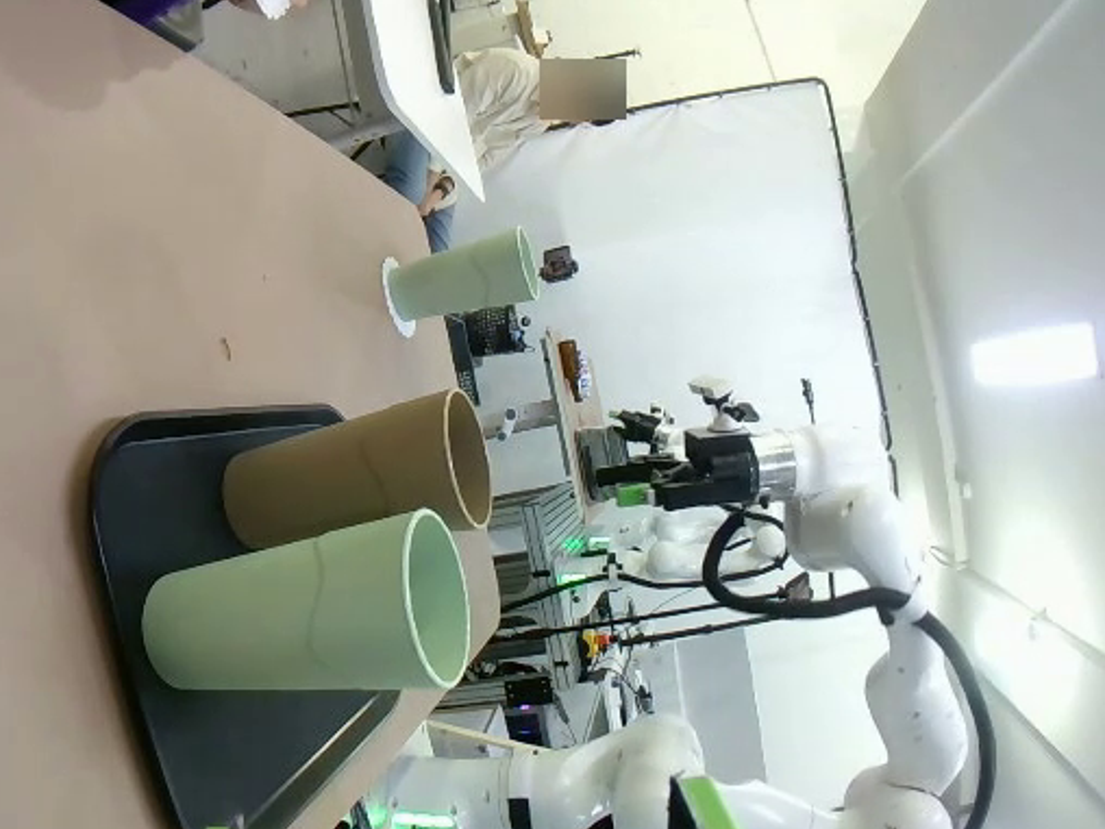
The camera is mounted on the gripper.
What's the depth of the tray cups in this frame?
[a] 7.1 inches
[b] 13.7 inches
[b] 13.7 inches

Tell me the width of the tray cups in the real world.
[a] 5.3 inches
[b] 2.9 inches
[b] 2.9 inches

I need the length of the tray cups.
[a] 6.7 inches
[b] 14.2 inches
[a] 6.7 inches

